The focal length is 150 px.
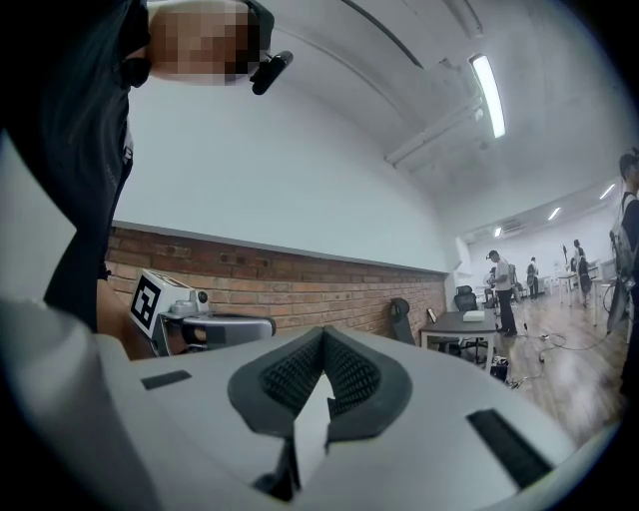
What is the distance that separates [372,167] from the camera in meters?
1.346

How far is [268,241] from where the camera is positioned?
2.020 ft

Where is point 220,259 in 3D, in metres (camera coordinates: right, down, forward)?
(-0.455, 0.029, 0.603)

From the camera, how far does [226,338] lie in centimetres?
14.0

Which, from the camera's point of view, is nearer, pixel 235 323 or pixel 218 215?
pixel 235 323

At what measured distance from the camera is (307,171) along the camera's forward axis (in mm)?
839

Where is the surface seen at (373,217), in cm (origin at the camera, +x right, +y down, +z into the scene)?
(40.0, -28.1, 110.9)

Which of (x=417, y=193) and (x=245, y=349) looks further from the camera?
(x=417, y=193)

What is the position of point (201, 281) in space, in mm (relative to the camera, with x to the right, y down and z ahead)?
(-513, 121, 539)

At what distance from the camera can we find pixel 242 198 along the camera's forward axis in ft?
1.930

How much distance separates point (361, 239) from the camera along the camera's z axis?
0.961 meters

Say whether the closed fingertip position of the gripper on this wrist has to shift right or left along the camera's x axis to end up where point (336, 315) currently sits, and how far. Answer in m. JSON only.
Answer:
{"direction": "right", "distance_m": 0.100}

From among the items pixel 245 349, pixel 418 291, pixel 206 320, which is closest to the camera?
pixel 245 349

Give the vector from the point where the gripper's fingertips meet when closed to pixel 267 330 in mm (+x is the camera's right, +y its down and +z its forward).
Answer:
(-55, 35, 50)

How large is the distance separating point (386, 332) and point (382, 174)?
1539 millimetres

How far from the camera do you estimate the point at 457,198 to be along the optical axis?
7.123 ft

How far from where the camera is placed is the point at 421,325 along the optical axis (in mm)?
1470

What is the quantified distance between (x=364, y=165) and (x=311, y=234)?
1.001 metres

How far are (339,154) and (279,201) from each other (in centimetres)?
76.2

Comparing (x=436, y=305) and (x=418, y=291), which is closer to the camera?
(x=418, y=291)

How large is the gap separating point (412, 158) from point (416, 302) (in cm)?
177.4

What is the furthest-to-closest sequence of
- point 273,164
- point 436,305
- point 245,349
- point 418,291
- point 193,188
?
1. point 436,305
2. point 418,291
3. point 273,164
4. point 193,188
5. point 245,349

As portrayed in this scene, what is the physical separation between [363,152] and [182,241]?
164.7 centimetres

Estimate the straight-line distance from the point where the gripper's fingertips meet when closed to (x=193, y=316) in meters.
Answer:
0.157

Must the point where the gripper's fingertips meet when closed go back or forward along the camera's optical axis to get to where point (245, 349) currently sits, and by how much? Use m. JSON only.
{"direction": "back", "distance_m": 0.040}

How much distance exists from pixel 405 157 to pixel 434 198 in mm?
1585

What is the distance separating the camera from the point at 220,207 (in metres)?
0.529
